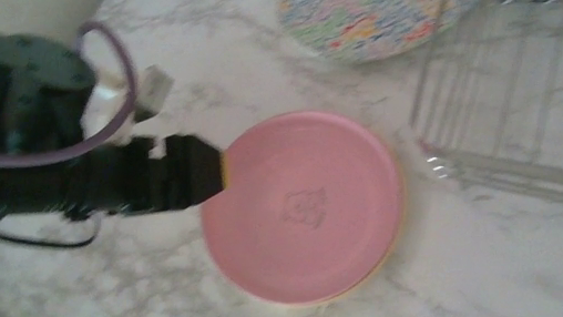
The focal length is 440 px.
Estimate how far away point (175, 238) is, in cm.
50.4
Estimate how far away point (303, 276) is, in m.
0.400
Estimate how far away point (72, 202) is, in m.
0.311
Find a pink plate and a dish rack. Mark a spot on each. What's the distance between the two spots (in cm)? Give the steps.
Pink plate: at (305, 220), depth ~ 43.2 cm
Dish rack: at (522, 108), depth ~ 40.8 cm
Difference in the image plane ~ 23.0 cm
Depth difference = 43.2 - 40.8 = 2.4 cm
Straight-line distance = sqrt(difference in the image plane**2 + depth difference**2) = sqrt(23.0**2 + 2.4**2) = 23.1 cm
